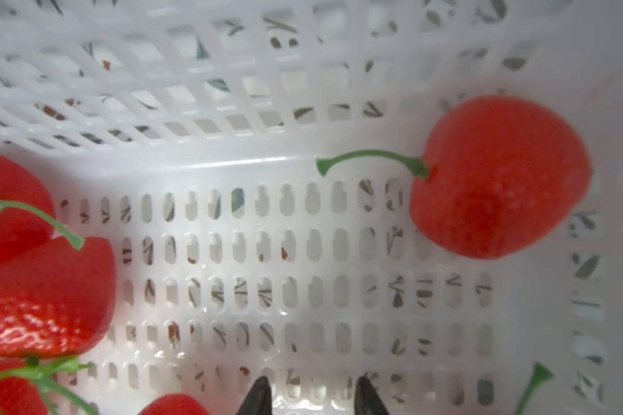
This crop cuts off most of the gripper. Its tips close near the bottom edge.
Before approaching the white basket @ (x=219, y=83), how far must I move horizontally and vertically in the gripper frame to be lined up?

Left 1.0 inches, then up 3.4 inches

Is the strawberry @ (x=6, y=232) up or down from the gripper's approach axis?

Up

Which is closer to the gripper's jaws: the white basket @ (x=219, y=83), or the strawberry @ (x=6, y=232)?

The white basket

